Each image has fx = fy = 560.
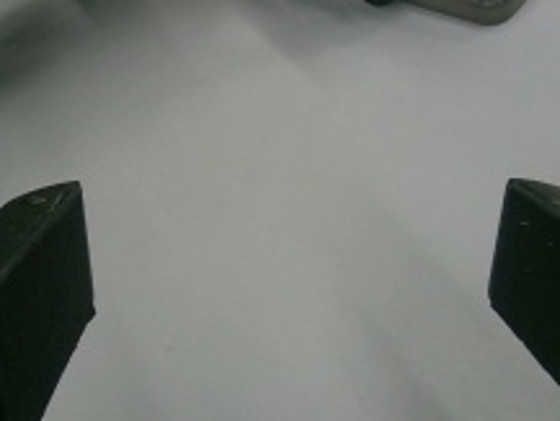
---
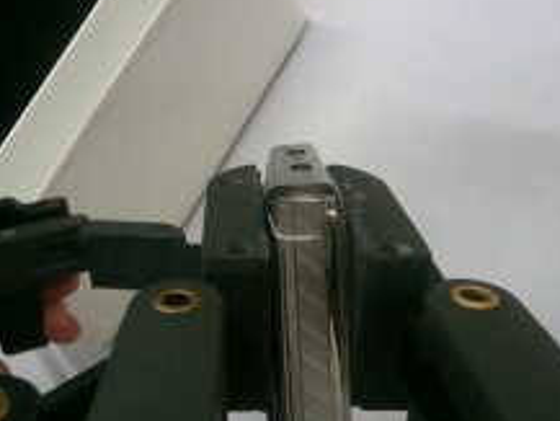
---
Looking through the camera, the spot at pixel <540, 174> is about 23.3 centimeters away.
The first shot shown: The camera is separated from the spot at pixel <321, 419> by 16.6 centimeters.
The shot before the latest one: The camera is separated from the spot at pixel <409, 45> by 24.5 centimeters.
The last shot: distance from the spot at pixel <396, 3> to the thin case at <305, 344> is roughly 30.9 centimeters
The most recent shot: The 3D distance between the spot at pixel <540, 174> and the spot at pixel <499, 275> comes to 4.6 centimeters.
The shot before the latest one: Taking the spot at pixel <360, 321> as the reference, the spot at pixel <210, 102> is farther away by 8.4 centimeters.
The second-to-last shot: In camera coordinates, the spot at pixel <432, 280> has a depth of 18.1 centimeters.
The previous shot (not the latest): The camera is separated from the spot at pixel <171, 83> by 28.1 centimeters.
